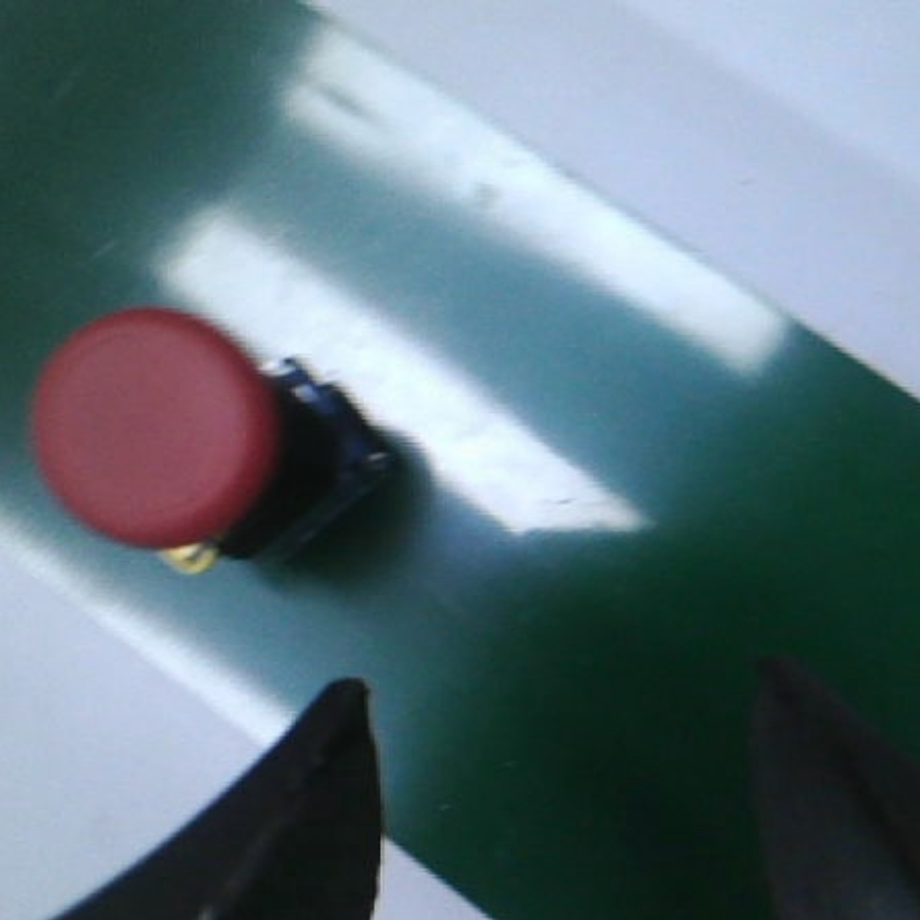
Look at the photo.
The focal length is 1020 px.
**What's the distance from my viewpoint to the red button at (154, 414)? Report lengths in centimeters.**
Roughly 12.7 cm.

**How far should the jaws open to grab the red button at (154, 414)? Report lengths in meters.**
Just about 0.031 m.

